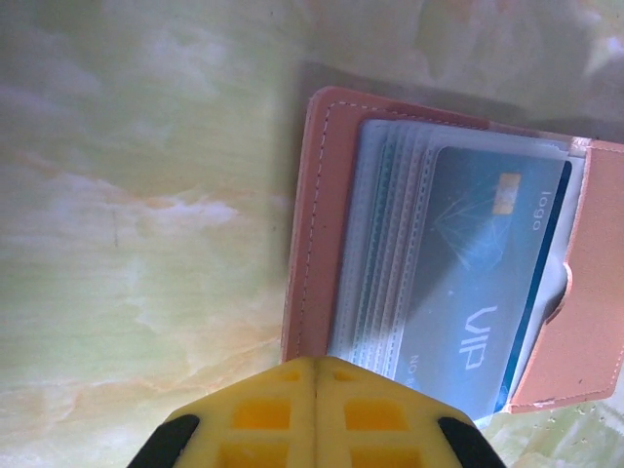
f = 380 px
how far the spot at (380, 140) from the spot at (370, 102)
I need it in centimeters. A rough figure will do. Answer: 1
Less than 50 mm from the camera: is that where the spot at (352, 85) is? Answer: No
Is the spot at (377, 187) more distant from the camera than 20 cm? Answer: No
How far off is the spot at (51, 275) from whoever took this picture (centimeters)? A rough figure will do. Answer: 7
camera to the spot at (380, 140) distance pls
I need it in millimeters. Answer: 87
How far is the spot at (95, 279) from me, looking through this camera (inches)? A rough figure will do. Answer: 3
